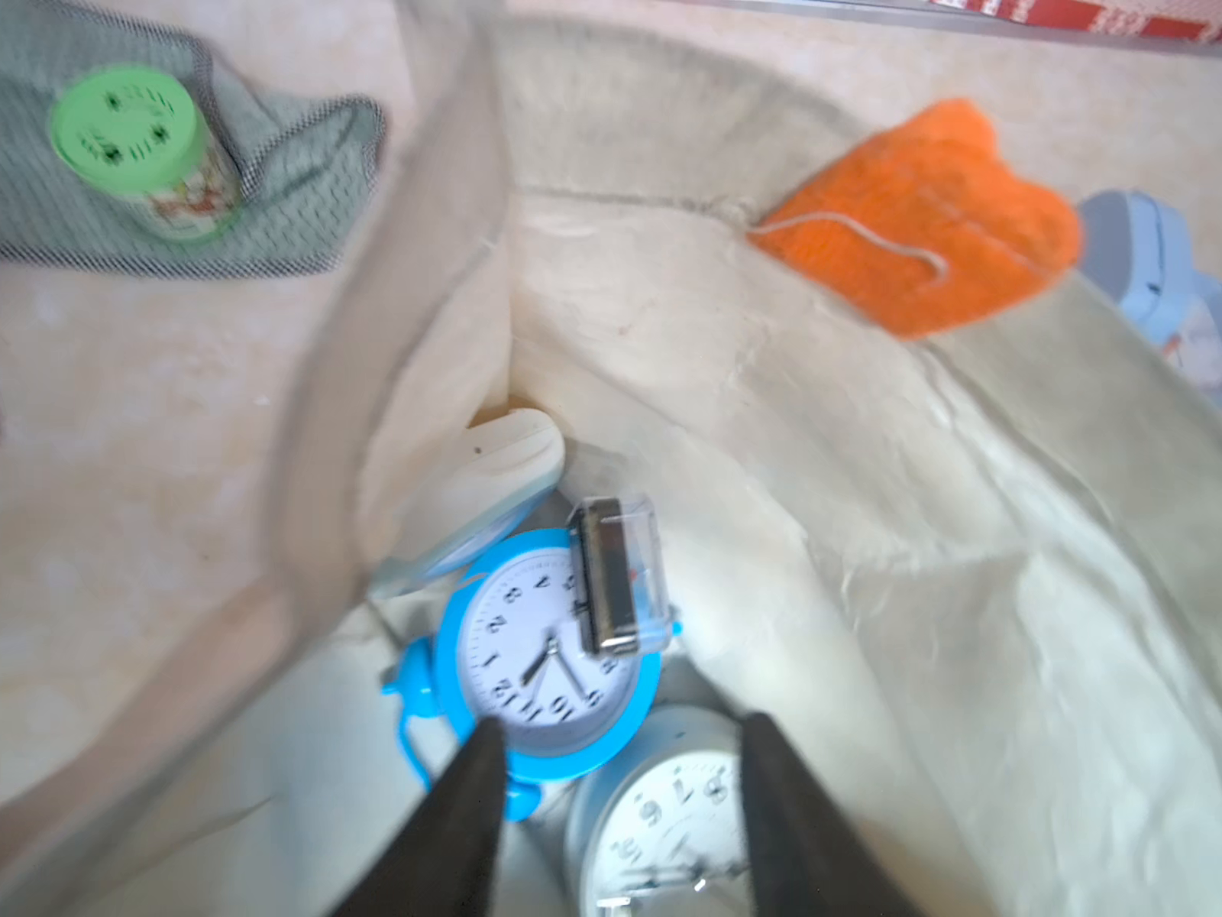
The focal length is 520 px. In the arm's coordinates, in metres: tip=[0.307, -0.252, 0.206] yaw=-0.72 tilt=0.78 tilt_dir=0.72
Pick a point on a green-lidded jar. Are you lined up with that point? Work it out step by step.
Green-lidded jar: at (136, 141)
Where the gripper would land if it went straight down: (579, 669)
Gap right in the picture ≈ -0.238 m
Gap up in the picture ≈ 0.247 m
Picture right, in the arm's axes = (cos(yaw), sin(yaw)) = (cos(-0.72), sin(-0.72)) = (0.752, -0.659)
Picture up, in the arm's axes = (-sin(yaw), cos(yaw)) = (0.659, 0.752)
Move = gap right × picture right + gap up × picture up = -0.238 × (0.752, -0.659) + 0.247 × (0.659, 0.752) = (-0.016, 0.343) m
New position = tip + move = (0.307, -0.252) + (-0.016, 0.343) = (0.291, 0.091) m
Distance to move = √((-0.016)² + 0.343²) = 0.343 m
Lined up (within 0.02 m)? 0.343 ≥ 0.02, so no
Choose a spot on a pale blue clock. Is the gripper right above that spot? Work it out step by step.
Pale blue clock: at (502, 663)
Where the gripper would land if it went straight down: (579, 669)
Gap right in the picture ≈ -0.036 m
Gap up in the picture ≈ 0.003 m
Picture right, in the arm's axes = (cos(yaw), sin(yaw)) = (cos(-0.72), sin(-0.72)) = (0.752, -0.659)
Picture up, in the arm's axes = (-sin(yaw), cos(yaw)) = (0.659, 0.752)
Move = gap right × picture right + gap up × picture up = -0.036 × (0.752, -0.659) + 0.003 × (0.659, 0.752) = (-0.025, 0.026) m
New position = tip + move = (0.307, -0.252) + (-0.025, 0.026) = (0.282, -0.226) m
Distance to move = √((-0.025)² + 0.026²) = 0.036 m
Lined up (within 0.02 m)? 0.036 ≥ 0.02, so no
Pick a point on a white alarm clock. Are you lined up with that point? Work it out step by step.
White alarm clock: at (655, 819)
Where the gripper would land if it went straight down: (579, 669)
Gap right in the picture ≈ 0.035 m
Gap up in the picture ≈ -0.058 m
Picture right, in the arm's axes = (cos(yaw), sin(yaw)) = (cos(-0.72), sin(-0.72)) = (0.752, -0.659)
Picture up, in the arm's axes = (-sin(yaw), cos(yaw)) = (0.659, 0.752)
Move = gap right × picture right + gap up × picture up = 0.035 × (0.752, -0.659) + (-0.058) × (0.659, 0.752) = (-0.012, -0.067) m
New position = tip + move = (0.307, -0.252) + (-0.012, -0.067) = (0.295, -0.319) m
Distance to move = √((-0.012)² + (-0.067)²) = 0.068 m
Lined up (within 0.02 m)? 0.068 ≥ 0.02, so no
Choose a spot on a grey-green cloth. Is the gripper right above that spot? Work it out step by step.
Grey-green cloth: at (55, 212)
Where the gripper would land if it went straight down: (579, 669)
Gap right in the picture ≈ -0.308 m
Gap up in the picture ≈ 0.236 m
Picture right, in the arm's axes = (cos(yaw), sin(yaw)) = (cos(-0.72), sin(-0.72)) = (0.752, -0.659)
Picture up, in the arm's axes = (-sin(yaw), cos(yaw)) = (0.659, 0.752)
Move = gap right × picture right + gap up × picture up = -0.308 × (0.752, -0.659) + 0.236 × (0.659, 0.752) = (-0.076, 0.380) m
New position = tip + move = (0.307, -0.252) + (-0.076, 0.380) = (0.231, 0.128) m
Distance to move = √((-0.076)² + 0.380²) = 0.388 m
Lined up (within 0.02 m)? 0.388 ≥ 0.02, so no
